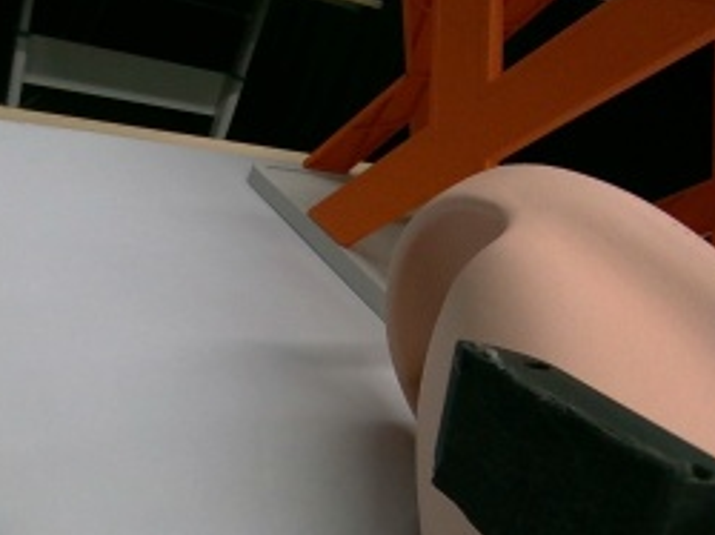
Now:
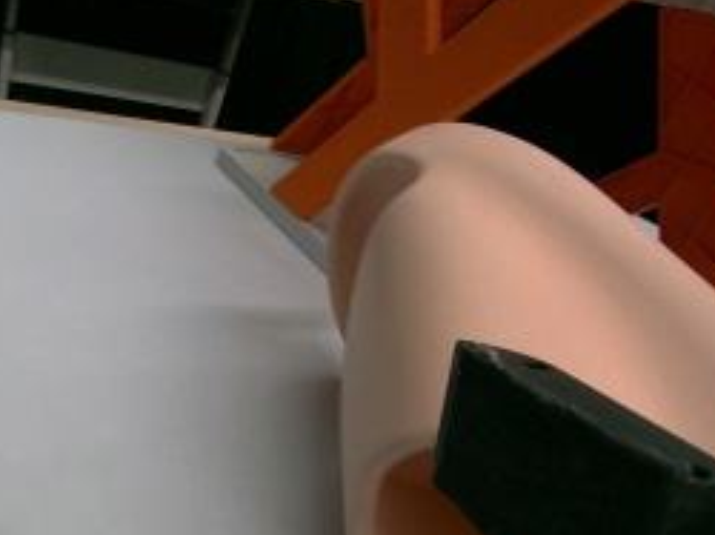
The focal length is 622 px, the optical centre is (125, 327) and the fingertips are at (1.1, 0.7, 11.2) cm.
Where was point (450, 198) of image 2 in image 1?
[540, 249]
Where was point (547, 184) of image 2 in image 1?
[646, 233]
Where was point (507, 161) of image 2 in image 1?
[602, 210]
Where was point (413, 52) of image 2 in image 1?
[471, 77]
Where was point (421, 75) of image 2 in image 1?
[481, 102]
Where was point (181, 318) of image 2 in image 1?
[219, 354]
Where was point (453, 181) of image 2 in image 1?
[544, 231]
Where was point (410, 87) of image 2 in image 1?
[468, 114]
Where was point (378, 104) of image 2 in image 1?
[431, 130]
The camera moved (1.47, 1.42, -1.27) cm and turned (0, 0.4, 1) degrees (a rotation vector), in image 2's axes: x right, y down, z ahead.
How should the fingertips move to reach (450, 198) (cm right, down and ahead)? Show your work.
In image 1: (540, 249)
Lens distortion: small
With the camera's turn undone = (540, 249) rotated by (0, -0.4, -1) degrees = (532, 242)
Parallax in x = 532 − 450 = 82 px
Pixels from centre = 532 − 125 = 407 px
Depth = (focal length × move right − pixels from centre × move ahead) / parallax = (622 × 1.47 − 407 × (-1.27)) / 82 = (914.34 − (-516.89)) / 82 = 1431.23 / 82 = 17.5 cm
Right of the camera = (x − centre x) × depth / focal length = (450 − 125) × 17.5 / 622 = 9.1 cm
Down from the camera = (y − centre y) × depth / focal length = (198 − 327) × 17.5 / 622 = -3.6 cm
From the fingertips = (right, down, depth) − fingertips = (9.1, -3.6, 17.5) − (1.1, 0.7, 11.2) = (8.0, -4.3, 6.3) cm
Would the fingertips close on that exact spot? no
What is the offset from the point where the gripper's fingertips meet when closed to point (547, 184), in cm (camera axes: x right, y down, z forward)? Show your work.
In image 1: (646, 233)
Lens distortion: small
With the camera's turn undone = (646, 233) rotated by (0, -0.4, -1) degrees = (637, 225)
Parallax in x = 637 − 547 = 90 px
Pixels from centre = 637 − 125 = 512 px
Depth = (focal length × move right − pixels from centre × move ahead) / parallax = (622 × 1.47 − 512 × (-1.27)) / 90 = (914.34 − (-650.24)) / 90 = 1564.58 / 90 = 17.4 cm
Right of the camera ≈ 12.0 cm
Down from the camera ≈ -4.0 cm
From the fingertips = (right, down, depth) − fingertips = (12.0, -4.0, 17.4) − (1.1, 0.7, 11.2) = (10.9, -4.7, 6.2) cm
Would the fingertips close on that exact spot? no
